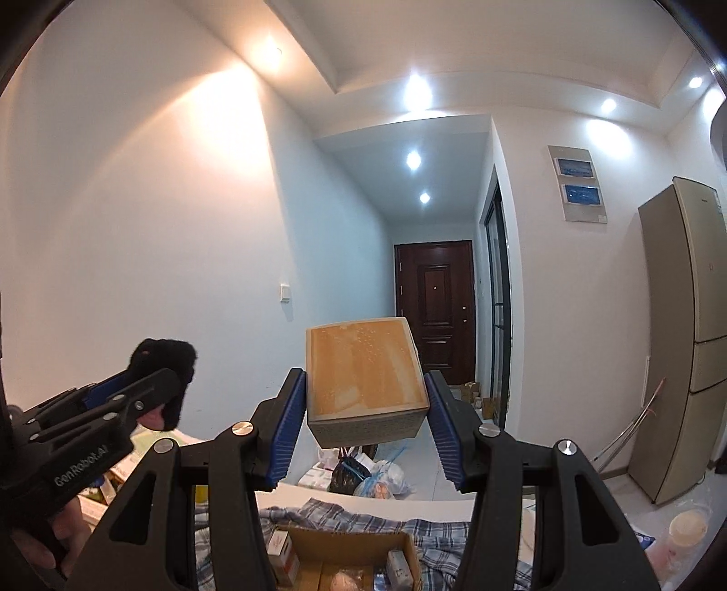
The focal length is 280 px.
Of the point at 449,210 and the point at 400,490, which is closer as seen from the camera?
the point at 400,490

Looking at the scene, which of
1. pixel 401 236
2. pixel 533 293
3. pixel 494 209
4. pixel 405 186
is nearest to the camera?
pixel 533 293

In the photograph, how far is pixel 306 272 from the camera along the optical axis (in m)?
1.704

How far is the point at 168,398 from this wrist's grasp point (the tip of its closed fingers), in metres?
0.123

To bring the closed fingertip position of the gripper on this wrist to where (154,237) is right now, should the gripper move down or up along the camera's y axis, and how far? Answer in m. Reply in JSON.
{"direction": "up", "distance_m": 0.255}

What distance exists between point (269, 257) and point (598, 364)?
191.1 centimetres

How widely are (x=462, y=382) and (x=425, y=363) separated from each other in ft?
2.125

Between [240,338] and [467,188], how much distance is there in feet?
8.740

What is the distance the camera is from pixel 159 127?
25.08 inches

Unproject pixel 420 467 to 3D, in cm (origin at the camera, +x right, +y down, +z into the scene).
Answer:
(44.4, 124.0, 183.4)

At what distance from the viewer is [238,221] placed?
111.7 centimetres

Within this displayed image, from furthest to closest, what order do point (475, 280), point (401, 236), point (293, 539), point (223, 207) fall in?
point (401, 236)
point (475, 280)
point (223, 207)
point (293, 539)

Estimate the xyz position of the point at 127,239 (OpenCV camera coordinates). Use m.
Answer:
(-0.713, -0.196, 0.609)

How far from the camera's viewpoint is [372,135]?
174.8 centimetres

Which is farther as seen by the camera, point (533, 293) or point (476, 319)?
point (476, 319)

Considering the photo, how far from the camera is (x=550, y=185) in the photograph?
1251 mm

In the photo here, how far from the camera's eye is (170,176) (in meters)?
0.738

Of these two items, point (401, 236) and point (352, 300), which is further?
point (401, 236)

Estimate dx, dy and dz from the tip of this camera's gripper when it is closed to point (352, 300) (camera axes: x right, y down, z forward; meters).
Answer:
(-0.091, -0.068, 2.357)

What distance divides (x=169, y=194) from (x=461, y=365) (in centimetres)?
406.4

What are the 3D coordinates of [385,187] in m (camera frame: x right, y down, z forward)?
(0.245, -1.244, 2.797)

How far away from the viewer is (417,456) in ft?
6.581

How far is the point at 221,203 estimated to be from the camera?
1004mm

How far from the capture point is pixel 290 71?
111.5cm

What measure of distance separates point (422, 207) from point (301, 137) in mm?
2134

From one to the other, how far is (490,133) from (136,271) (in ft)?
6.924

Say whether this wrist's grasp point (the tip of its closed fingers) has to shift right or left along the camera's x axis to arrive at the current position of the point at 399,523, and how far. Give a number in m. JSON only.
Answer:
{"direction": "right", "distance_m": 0.073}
